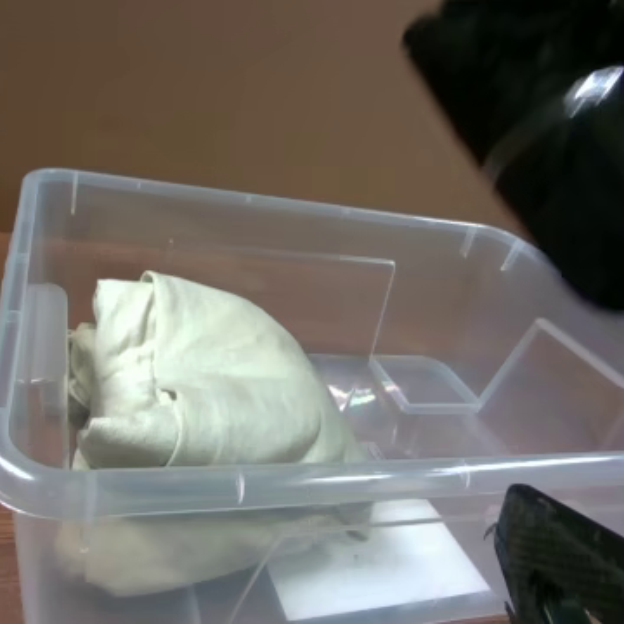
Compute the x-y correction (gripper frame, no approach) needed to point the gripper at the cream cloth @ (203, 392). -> left: 0.011 meters, down: 0.080 meters
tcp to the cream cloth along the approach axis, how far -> roughly 0.154 meters
